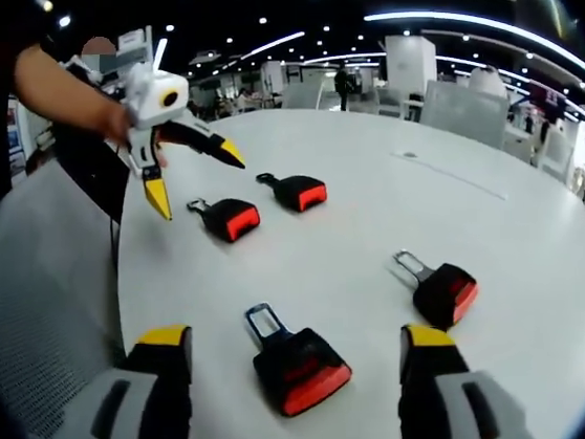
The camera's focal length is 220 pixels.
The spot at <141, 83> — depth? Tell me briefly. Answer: About 17.7 cm.
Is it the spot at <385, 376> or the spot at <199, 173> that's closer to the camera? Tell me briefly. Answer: The spot at <385, 376>, by the look of it.
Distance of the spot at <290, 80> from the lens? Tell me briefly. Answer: Roughly 538.9 cm from the viewpoint.
